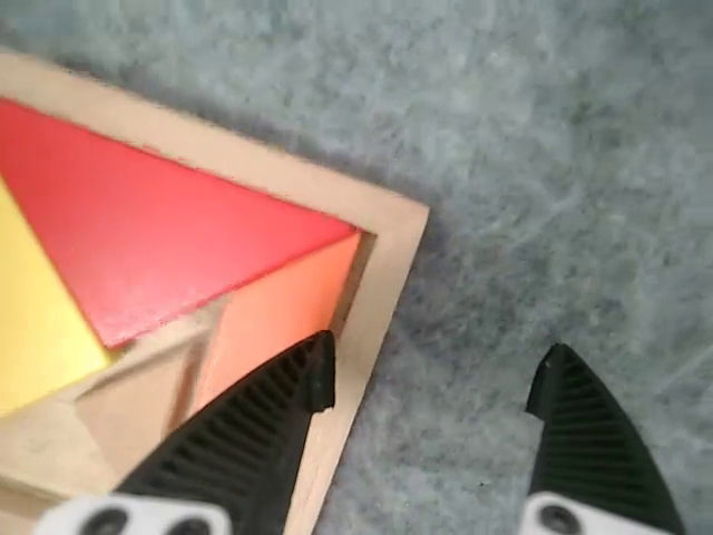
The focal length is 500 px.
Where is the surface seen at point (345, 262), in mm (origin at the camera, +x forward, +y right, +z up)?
(122, -6, 1)

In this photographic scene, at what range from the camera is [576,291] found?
5.18 inches

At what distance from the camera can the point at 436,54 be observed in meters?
0.121

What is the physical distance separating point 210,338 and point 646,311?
0.114 meters

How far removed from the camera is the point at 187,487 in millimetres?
79

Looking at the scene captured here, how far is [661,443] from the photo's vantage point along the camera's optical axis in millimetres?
140

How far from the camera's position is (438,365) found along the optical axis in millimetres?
136

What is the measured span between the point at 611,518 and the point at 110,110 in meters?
0.128

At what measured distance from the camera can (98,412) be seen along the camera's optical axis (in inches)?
5.38

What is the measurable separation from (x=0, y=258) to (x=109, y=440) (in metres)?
0.056

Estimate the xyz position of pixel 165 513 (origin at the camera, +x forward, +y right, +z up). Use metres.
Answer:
(0.073, -0.029, -0.035)

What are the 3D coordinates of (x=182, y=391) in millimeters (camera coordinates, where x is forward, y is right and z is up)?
(133, -49, -33)

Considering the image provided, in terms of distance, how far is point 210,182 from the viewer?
0.119 meters

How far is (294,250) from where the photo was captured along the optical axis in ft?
0.400

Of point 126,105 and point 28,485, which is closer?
point 126,105

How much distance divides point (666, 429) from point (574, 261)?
2.18 inches

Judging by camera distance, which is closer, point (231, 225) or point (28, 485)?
point (231, 225)

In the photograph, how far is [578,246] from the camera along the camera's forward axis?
130 millimetres

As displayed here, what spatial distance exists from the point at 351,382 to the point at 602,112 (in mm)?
91

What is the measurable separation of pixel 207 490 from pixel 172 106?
0.090 m
